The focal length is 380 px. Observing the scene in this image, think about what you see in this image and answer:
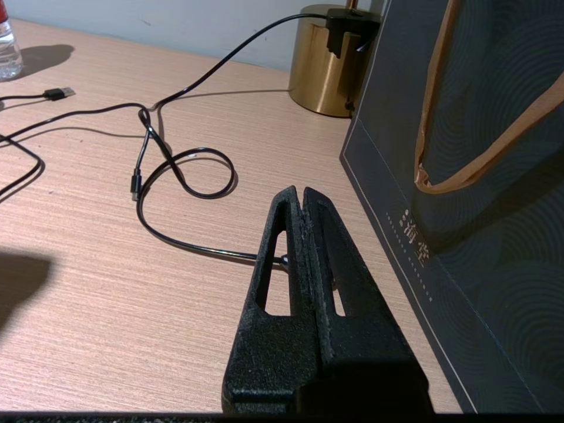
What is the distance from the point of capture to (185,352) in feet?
0.802

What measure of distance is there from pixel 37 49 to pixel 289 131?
0.387m

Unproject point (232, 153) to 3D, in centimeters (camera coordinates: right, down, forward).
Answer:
(-5.5, -6.4, 41.7)

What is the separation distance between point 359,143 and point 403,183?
0.088 metres

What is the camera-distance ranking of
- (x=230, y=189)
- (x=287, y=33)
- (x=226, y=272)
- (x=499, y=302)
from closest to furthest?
1. (x=499, y=302)
2. (x=226, y=272)
3. (x=230, y=189)
4. (x=287, y=33)

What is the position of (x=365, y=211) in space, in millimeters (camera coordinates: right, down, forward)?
(82, 0, 379)

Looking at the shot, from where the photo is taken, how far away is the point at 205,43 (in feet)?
1.938

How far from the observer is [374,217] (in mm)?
364

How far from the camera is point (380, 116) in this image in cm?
34.4

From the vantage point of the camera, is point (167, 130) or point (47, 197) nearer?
point (47, 197)

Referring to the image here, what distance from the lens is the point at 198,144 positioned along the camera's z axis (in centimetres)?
41.9

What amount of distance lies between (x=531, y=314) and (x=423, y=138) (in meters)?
0.122

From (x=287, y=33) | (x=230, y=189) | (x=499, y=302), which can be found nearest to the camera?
(x=499, y=302)

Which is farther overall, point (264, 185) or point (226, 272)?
point (264, 185)

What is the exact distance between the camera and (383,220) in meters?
0.349

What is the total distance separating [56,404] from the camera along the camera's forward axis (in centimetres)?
20.8

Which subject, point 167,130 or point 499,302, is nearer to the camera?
point 499,302

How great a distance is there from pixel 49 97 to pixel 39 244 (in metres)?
0.232

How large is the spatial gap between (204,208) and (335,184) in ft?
0.471

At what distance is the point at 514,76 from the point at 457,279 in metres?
0.128

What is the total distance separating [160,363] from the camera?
0.773ft

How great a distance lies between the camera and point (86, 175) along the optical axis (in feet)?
1.159

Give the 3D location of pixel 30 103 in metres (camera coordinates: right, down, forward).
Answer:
(-0.292, -0.125, 0.425)
